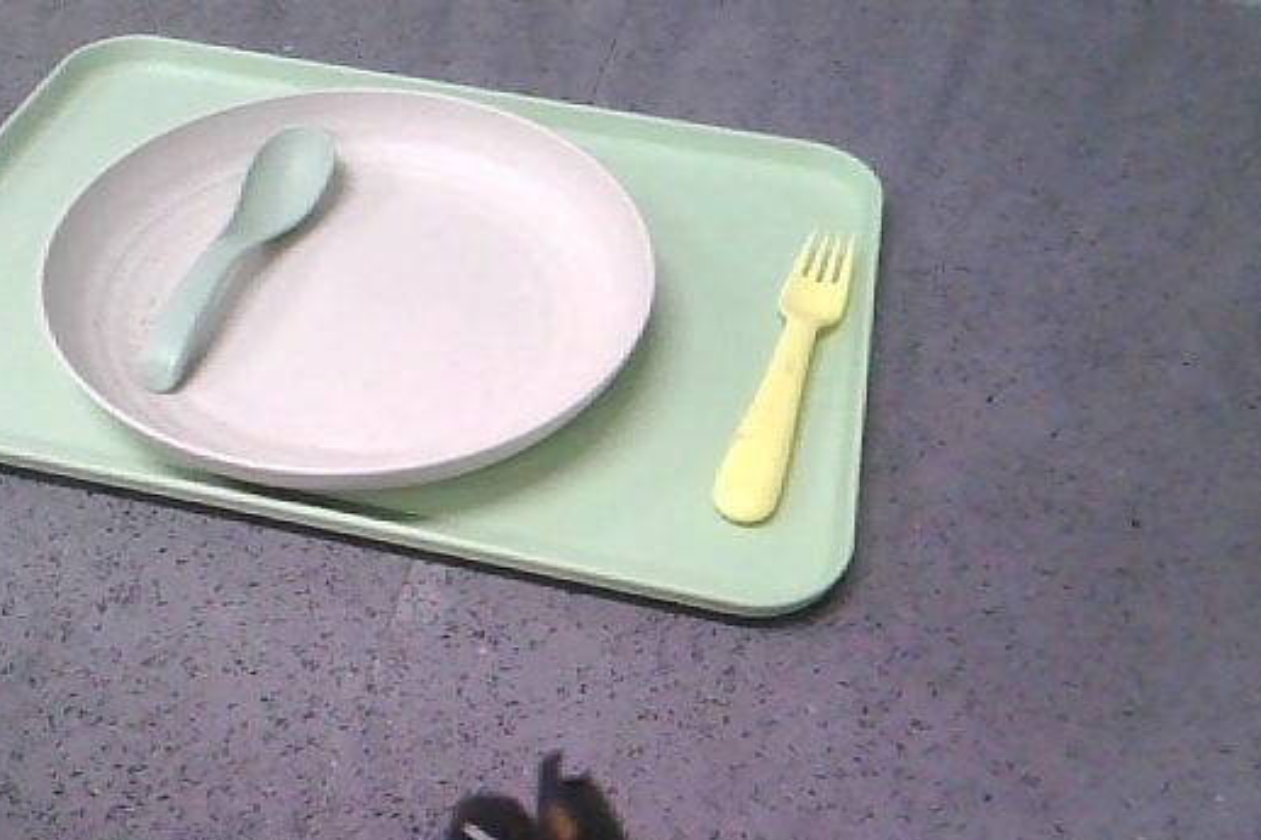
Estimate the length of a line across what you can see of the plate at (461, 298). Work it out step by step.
Actual size ≈ 22.1 cm
Edge pixels: (42, 289), (651, 289)
Size in pixels = 651 - 42 = 609 px
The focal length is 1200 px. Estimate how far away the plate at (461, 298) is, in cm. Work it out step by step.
Depth = focal length * actual size / size in pixels = 1200 * 22.1 / 609 = 43.5 cm
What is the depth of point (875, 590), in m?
0.395
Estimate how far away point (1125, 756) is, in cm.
35.8
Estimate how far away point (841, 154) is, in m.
0.529
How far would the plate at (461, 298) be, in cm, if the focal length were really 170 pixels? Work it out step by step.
Depth = focal length * actual size / size in pixels = 170 * 22.1 / 609 = 6.2 cm
